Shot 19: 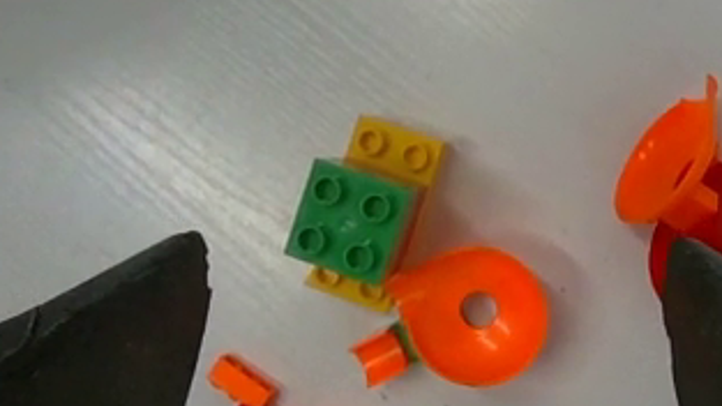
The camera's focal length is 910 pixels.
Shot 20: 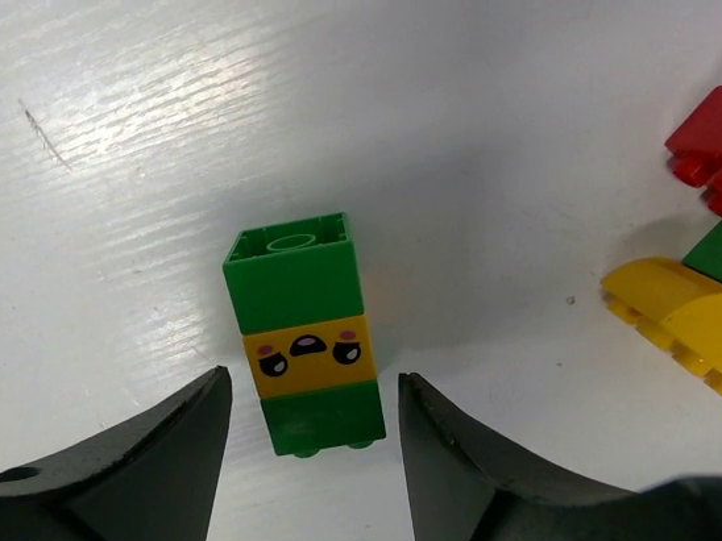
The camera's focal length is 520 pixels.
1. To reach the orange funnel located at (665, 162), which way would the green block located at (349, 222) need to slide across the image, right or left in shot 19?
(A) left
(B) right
(B)
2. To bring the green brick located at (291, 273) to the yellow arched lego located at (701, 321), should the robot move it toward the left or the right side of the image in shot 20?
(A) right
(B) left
(A)
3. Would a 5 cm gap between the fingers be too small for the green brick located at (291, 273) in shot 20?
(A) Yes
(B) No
(B)
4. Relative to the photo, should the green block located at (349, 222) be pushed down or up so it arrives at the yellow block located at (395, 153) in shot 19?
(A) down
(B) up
(B)
